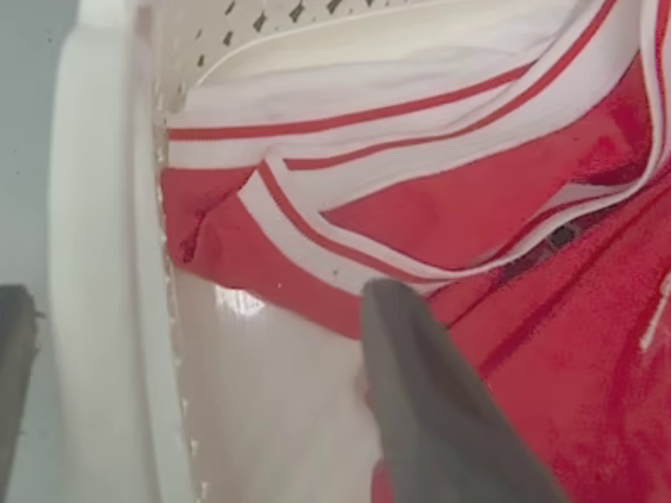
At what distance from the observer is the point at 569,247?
25.5 centimetres

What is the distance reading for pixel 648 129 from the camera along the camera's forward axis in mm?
260

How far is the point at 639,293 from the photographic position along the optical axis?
0.252 meters

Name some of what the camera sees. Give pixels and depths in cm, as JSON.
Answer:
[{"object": "red garment", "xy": [663, 381], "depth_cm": 24.9}]

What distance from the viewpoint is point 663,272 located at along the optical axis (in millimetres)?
255

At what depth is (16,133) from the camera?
27.9cm

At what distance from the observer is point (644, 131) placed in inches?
10.25

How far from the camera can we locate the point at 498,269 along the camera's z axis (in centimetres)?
25.6

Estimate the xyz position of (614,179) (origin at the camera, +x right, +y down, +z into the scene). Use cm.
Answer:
(8.2, -2.1, 26.0)

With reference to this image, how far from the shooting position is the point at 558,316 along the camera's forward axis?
24.6 cm

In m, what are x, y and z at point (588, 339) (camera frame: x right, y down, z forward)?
(0.071, 0.025, 0.247)
